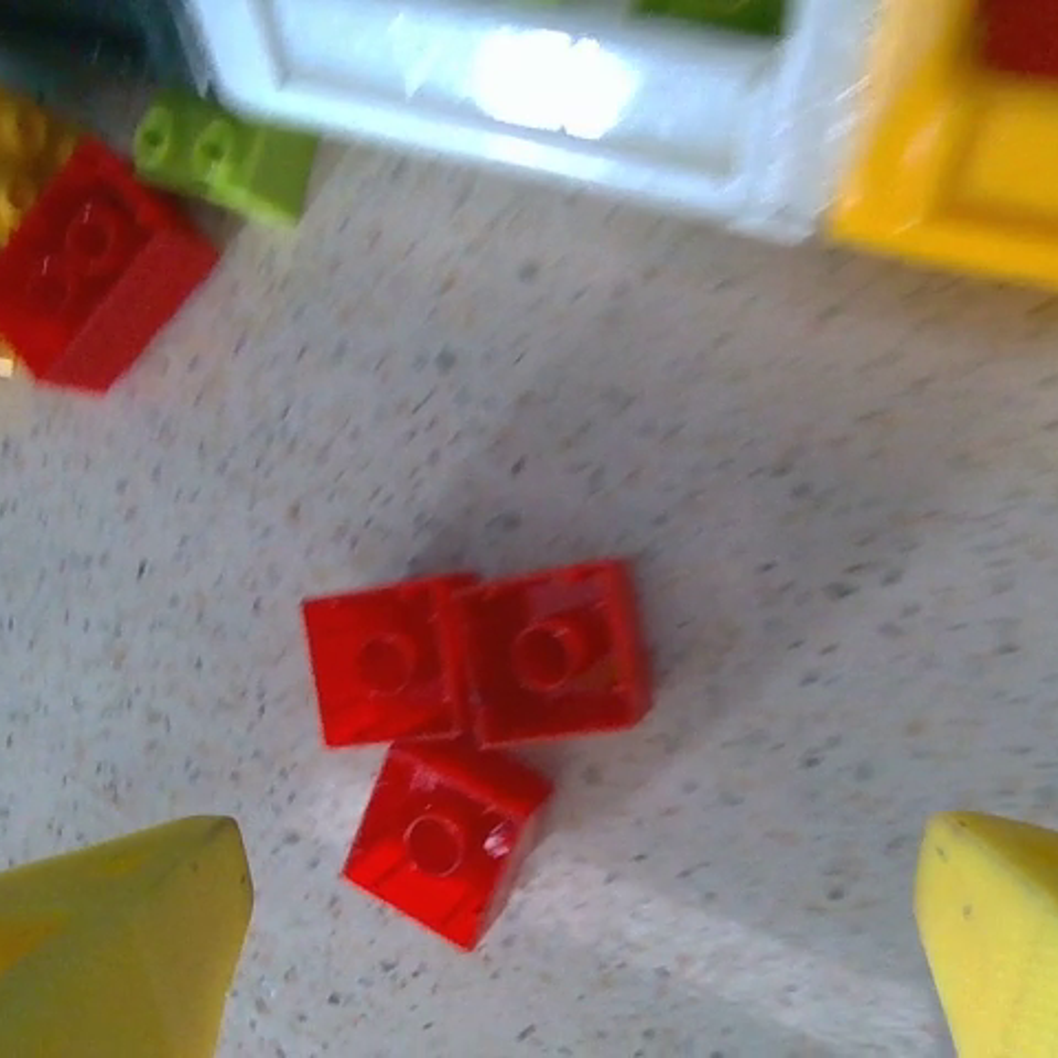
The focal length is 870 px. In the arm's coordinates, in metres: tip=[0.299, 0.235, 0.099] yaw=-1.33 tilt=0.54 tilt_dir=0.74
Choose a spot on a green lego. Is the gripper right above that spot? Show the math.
Green lego: at (195, 148)
Where the gripper would land: (695, 707)
Error right in the picture: about -0.102 m
Error up in the picture: about 0.119 m
Picture right, in the arm's axes = (cos(yaw), sin(yaw)) = (cos(-1.33), sin(-1.33)) = (0.238, -0.971)
Picture up, in the arm's axes = (-sin(yaw), cos(yaw)) = (0.971, 0.238)
Move = error right * picture right + error up * picture up = -0.102 * (0.238, -0.971) + 0.119 * (0.971, 0.238) = (0.091, 0.127) m
Target = tip + move = (0.299, 0.235) + (0.091, 0.127) = (0.390, 0.362) m
Distance to move = sqrt(0.091^2 + 0.127^2) = 0.156 m
Lined up (within 0.02 m)? 0.156 >= 0.02, so no
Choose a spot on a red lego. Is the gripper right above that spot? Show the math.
Red lego: at (106, 258)
Where the gripper would land: (695, 707)
Error right in the picture: about -0.126 m
Error up in the picture: about 0.099 m
Picture right, in the arm's axes = (cos(yaw), sin(yaw)) = (cos(-1.33), sin(-1.33)) = (0.238, -0.971)
Picture up, in the arm's axes = (-sin(yaw), cos(yaw)) = (0.971, 0.238)
Move = error right * picture right + error up * picture up = -0.126 * (0.238, -0.971) + 0.099 * (0.971, 0.238) = (0.066, 0.146) m
Target = tip + move = (0.299, 0.235) + (0.066, 0.146) = (0.365, 0.381) m
Distance to move = sqrt(0.066^2 + 0.146^2) = 0.160 m
Lined up (within 0.02 m)? 0.160 >= 0.02, so no
